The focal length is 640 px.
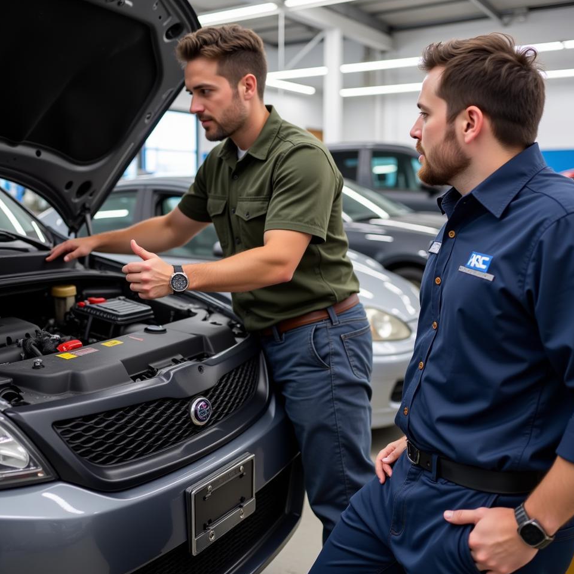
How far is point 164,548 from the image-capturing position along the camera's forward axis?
143 cm

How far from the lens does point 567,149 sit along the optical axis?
14.5m

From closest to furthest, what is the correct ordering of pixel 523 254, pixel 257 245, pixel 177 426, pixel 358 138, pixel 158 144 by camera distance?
pixel 523 254
pixel 177 426
pixel 257 245
pixel 158 144
pixel 358 138

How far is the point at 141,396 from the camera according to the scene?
59.8 inches

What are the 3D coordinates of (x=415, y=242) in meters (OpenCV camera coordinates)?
(1.00, -0.35, 5.00)

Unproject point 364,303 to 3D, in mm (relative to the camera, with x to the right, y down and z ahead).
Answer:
(396, 86, 3288)

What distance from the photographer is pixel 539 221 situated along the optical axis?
108cm

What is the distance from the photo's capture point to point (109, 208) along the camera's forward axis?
4092mm

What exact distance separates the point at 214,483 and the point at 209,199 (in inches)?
39.3

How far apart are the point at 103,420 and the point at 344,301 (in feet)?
2.92

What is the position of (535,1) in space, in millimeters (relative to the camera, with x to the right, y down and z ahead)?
(5098, -5858, 13176)

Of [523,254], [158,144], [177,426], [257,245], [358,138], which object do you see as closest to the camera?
[523,254]

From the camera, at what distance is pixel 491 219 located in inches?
47.1

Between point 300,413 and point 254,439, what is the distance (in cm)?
21

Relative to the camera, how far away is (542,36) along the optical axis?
44.6ft

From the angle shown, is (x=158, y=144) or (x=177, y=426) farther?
(x=158, y=144)

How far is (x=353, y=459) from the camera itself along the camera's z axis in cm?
197

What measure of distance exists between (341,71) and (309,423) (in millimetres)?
12741

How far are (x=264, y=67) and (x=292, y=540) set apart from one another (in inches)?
68.4

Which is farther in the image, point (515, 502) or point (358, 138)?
point (358, 138)

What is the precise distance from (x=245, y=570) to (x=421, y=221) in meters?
4.09

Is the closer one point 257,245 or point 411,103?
point 257,245

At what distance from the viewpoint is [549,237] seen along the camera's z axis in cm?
106
